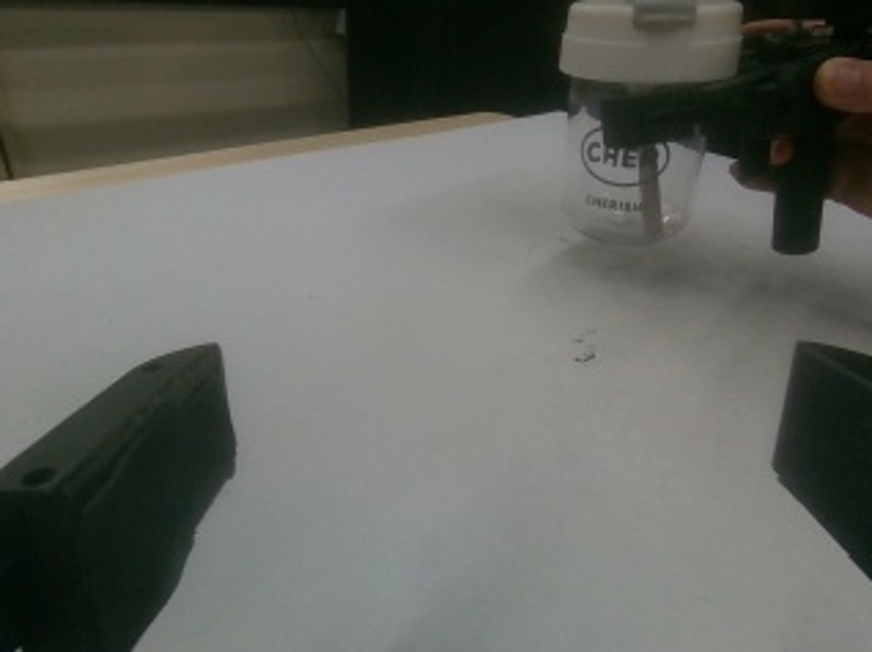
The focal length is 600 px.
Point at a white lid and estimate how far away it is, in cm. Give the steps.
Position in the image: (615, 50)
Opposite edges: (563, 42), (739, 42)
Span in pixels = 739 - 563 = 176 px
Physical span ≈ 7.8 cm
Distance = focal length * physical span / span in pixels = 600 * 7.8 / 176 = 26.6 cm
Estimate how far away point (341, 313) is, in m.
0.28
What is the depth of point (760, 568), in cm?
17.8
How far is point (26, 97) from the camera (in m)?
1.28
